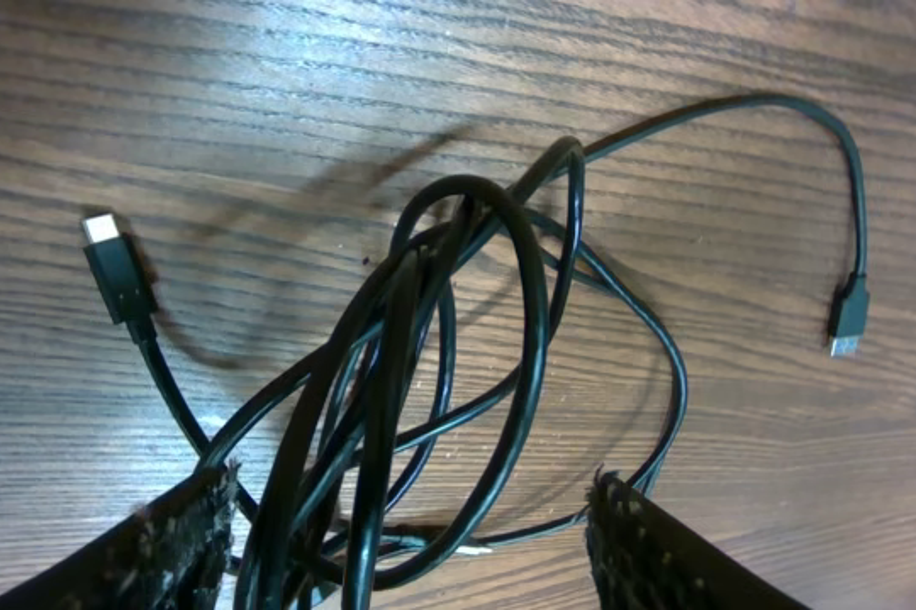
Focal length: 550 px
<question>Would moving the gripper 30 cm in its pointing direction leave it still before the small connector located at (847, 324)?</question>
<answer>nope</answer>
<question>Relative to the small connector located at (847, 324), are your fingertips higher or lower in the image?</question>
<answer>lower</answer>
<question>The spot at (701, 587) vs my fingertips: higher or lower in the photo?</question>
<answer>lower</answer>
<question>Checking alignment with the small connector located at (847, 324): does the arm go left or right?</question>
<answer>right</answer>
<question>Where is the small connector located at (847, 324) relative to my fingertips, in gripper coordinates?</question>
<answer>22.4 cm right, 6.1 cm down and 18.0 cm forward</answer>
